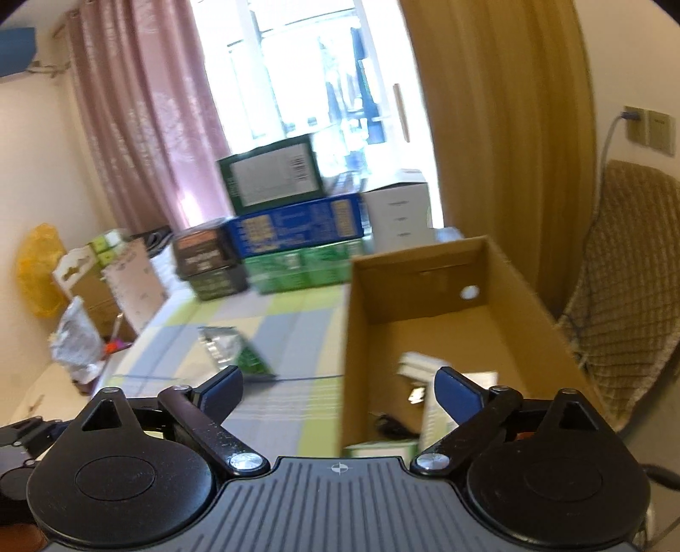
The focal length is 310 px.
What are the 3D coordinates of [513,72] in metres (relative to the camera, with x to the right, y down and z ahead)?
(0.417, -0.528, 0.537)

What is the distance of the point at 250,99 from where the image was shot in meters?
1.488

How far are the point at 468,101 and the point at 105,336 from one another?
1616 mm

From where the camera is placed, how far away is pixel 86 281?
108.5 centimetres

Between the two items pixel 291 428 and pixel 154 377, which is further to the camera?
pixel 154 377

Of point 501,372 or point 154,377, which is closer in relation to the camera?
point 501,372

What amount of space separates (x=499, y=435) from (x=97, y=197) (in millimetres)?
2477

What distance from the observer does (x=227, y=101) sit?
1387 mm

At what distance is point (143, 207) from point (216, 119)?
0.784 metres

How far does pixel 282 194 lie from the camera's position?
57.9cm

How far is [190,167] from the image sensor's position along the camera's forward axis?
5.032 ft

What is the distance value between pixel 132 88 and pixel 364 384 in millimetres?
1937

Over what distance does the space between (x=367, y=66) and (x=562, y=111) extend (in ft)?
5.291

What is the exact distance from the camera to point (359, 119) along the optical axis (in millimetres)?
1896

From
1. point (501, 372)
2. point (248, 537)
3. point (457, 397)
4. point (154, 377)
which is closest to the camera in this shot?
point (248, 537)

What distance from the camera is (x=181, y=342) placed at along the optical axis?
2.048 feet

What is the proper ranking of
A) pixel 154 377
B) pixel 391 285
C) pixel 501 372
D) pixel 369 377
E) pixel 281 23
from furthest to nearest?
pixel 281 23
pixel 154 377
pixel 391 285
pixel 369 377
pixel 501 372

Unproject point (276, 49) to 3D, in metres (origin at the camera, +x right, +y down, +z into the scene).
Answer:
(-0.379, -1.505, 1.505)

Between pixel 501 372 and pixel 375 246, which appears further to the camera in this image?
pixel 375 246

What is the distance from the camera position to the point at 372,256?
46.7cm

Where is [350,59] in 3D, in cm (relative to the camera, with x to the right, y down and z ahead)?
(7.9, -156.6, 170.5)

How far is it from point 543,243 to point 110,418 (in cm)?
97.5

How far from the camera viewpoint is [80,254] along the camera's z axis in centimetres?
129.1
